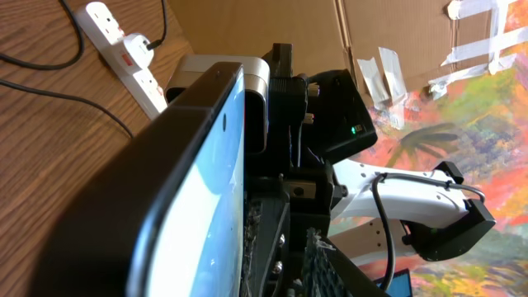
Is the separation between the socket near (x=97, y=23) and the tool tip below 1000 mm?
Yes.
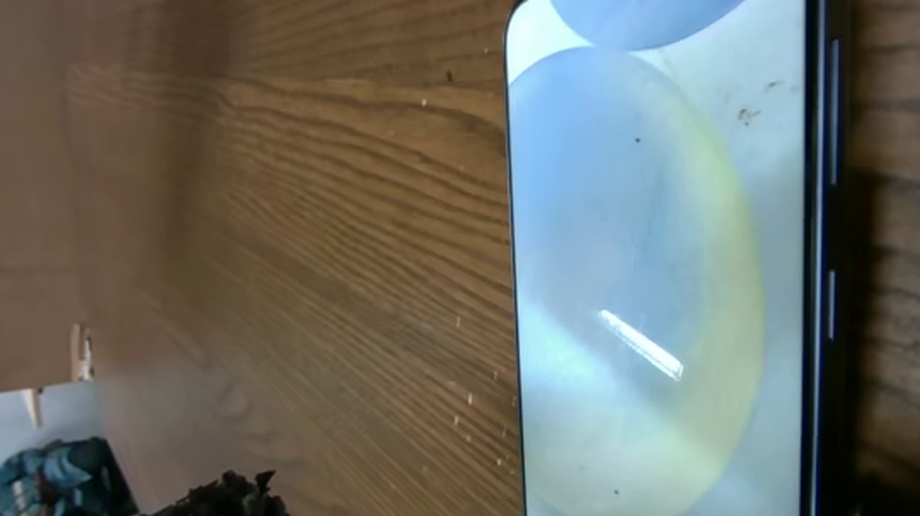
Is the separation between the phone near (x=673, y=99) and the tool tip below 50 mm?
No.
